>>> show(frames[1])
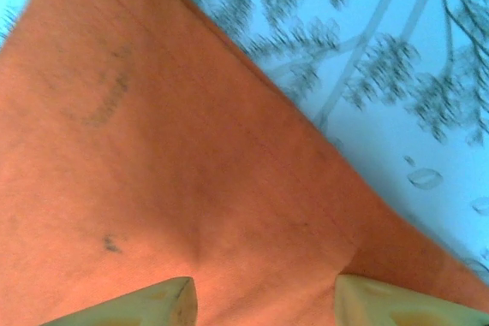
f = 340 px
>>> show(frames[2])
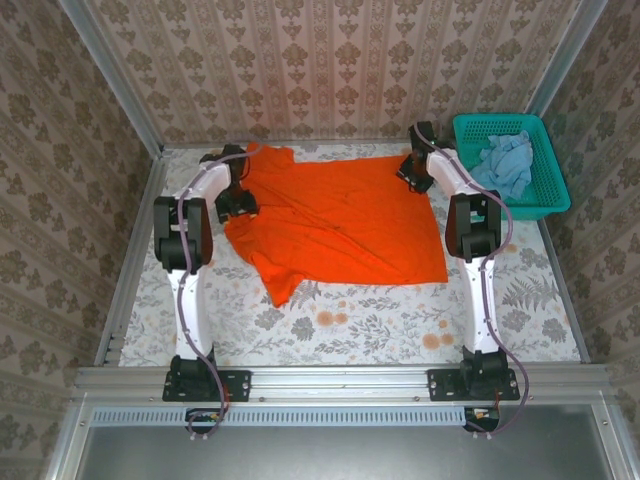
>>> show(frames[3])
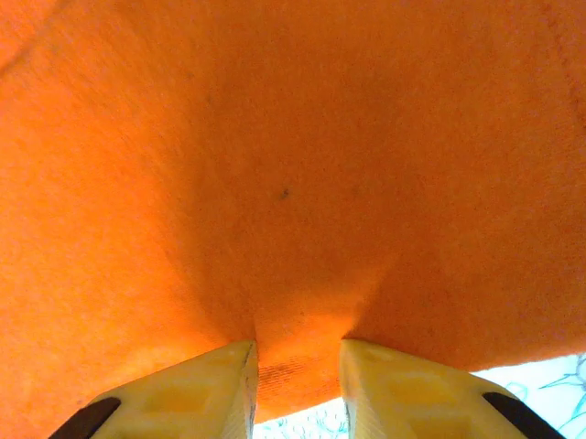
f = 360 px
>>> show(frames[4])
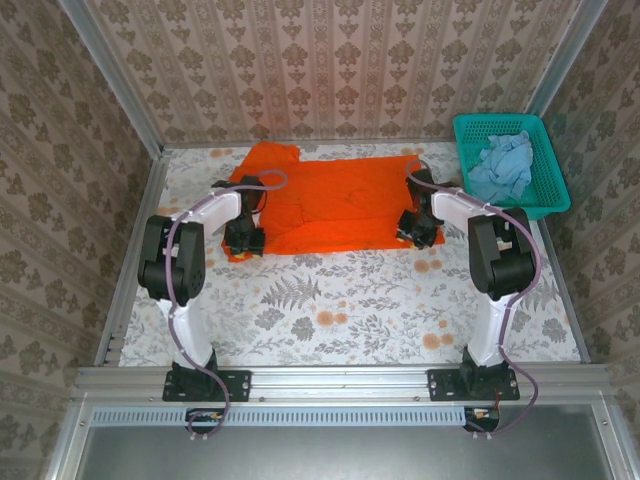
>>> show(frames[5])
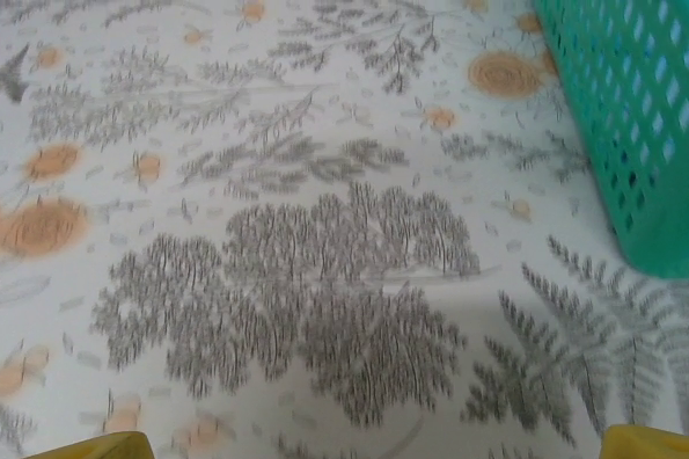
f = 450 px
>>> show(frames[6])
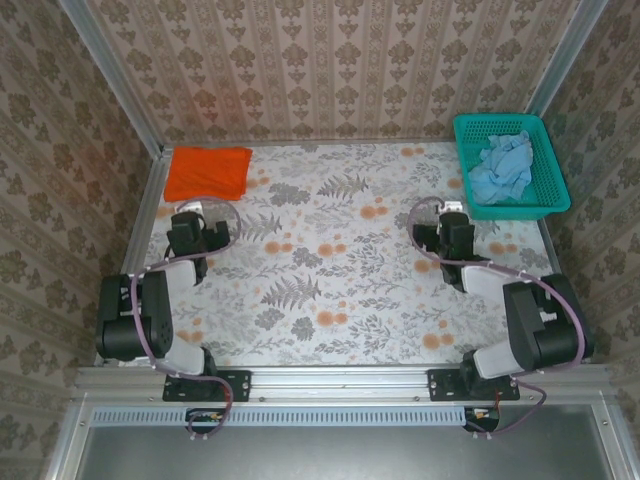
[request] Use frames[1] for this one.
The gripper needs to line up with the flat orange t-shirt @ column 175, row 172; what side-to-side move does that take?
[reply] left 2.7 cm
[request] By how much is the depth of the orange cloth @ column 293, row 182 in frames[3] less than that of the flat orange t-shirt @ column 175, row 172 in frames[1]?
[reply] 2.4 cm
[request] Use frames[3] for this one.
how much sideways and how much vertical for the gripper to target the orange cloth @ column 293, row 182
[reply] left 0.2 cm, up 4.6 cm
